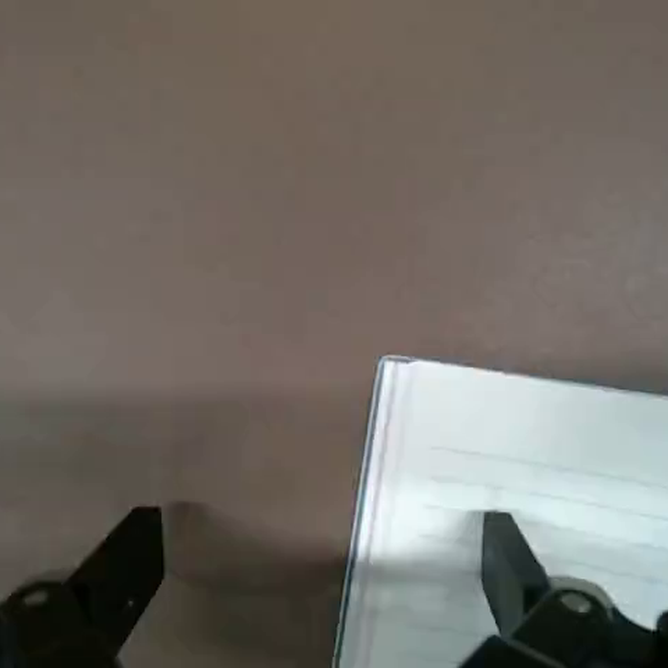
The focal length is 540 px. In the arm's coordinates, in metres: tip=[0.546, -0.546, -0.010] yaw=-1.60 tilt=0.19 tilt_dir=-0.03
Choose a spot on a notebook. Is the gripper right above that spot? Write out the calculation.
Notebook: pixel (658, 500)
Going straight down, the gripper lands at: (324, 516)
Gap right in the image ≈ 0.088 m
Gap up in the image ≈ 0.008 m
Image right, in the arm's axes = (cos(yaw), sin(yaw)) = (cos(-1.60), sin(-1.60)) = (-0.029, -1.000)
Image up, in the arm's axes = (-sin(yaw), cos(yaw)) = (1.000, -0.029)
Move = gap right × image right + gap up × image up = 0.088 × (-0.029, -1.000) + 0.008 × (1.000, -0.029) = (0.005, -0.088) m
Goal = tip + move = (0.546, -0.546) + (0.005, -0.088) = (0.551, -0.634) m
Distance to move = √(0.005² + (-0.088)²) = 0.088 m
Lined up (within 0.02 m)? 0.088 ≥ 0.02, so no
